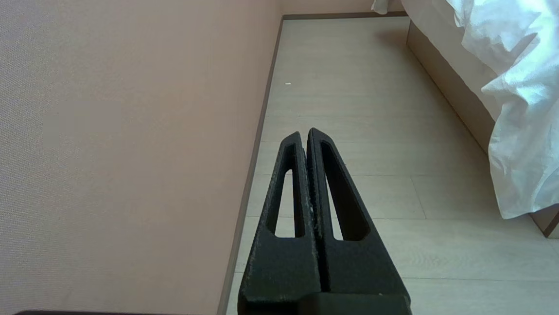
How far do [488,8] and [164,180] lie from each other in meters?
0.815

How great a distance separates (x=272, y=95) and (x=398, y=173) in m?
0.749

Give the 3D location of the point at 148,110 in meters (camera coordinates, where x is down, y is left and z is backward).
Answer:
(-0.060, 0.170, -0.406)

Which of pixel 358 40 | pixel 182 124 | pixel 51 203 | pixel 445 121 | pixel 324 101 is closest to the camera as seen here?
pixel 51 203

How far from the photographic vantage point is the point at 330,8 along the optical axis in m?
2.496

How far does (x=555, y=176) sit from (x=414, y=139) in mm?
666

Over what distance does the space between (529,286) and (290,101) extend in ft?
3.687

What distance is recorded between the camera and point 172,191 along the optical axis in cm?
48.7

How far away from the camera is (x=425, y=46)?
67.37 inches

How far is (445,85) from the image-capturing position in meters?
1.507

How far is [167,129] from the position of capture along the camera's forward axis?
1.519 ft

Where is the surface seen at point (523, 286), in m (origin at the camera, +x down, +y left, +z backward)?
(0.324, -0.613, -0.790)

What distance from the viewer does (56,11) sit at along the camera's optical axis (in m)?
0.254

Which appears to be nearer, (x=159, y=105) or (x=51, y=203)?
(x=51, y=203)

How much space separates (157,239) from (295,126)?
3.260ft

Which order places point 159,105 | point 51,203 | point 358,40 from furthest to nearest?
1. point 358,40
2. point 159,105
3. point 51,203

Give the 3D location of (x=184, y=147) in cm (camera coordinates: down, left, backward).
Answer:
(-1.6, 16.1, -53.2)

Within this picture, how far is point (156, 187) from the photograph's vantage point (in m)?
0.435

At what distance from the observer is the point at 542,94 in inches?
22.73

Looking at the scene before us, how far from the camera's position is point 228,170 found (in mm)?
831

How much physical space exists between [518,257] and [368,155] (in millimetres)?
553

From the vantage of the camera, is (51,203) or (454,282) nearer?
(51,203)

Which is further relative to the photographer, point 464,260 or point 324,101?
point 324,101
